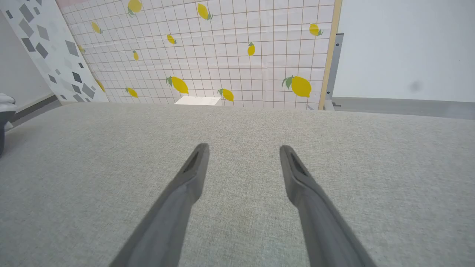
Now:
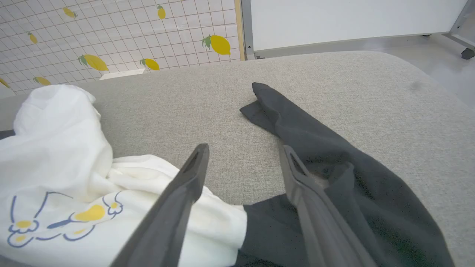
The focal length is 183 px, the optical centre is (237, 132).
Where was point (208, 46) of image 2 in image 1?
[288, 86]
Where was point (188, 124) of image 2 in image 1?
hidden
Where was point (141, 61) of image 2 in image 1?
[218, 90]
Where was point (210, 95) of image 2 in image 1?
[335, 157]
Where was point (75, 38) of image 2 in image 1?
[169, 61]
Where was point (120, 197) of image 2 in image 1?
out of view
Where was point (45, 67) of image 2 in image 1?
[137, 81]
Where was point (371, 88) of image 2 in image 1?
out of view
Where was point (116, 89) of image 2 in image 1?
[212, 122]
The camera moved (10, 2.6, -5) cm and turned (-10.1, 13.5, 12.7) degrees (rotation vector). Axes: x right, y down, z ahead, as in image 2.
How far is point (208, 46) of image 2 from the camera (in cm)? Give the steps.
Match in image 1: (288, 86)
Lens distortion: small
Without the rotation = (288, 86) rotated by (10.1, -13.5, -12.7) degrees = (230, 46)
Shift in x = 230 - 208 = 22 px
Pixels from centre = 230 - 237 = -7 px
Depth = (focal length * move right - pixels from centre * move ahead) / shift = (183 * 10 - (-7) * (-5)) / 22 = (1830 - 35) / 22 = 1795 / 22 = 81.6 cm
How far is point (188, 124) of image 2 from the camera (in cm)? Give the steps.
Match in image 1: hidden, so can't triangulate
Depth ≈ 23.4 cm
